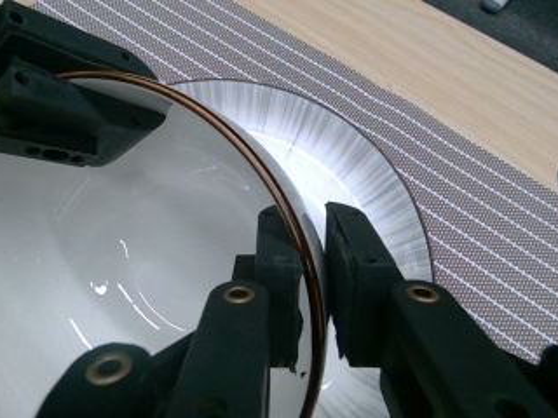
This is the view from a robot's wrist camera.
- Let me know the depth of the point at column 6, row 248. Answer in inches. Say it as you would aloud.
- Five inches.
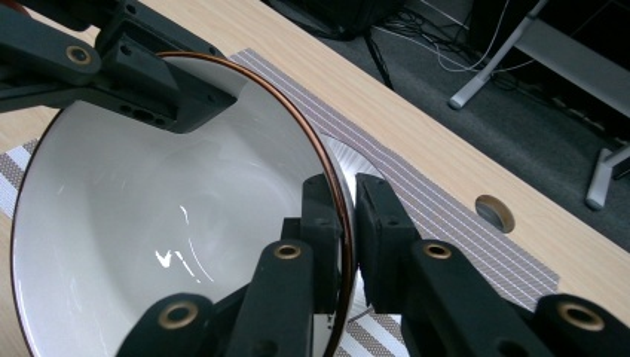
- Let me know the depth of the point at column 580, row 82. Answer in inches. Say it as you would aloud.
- Sixty-one inches.
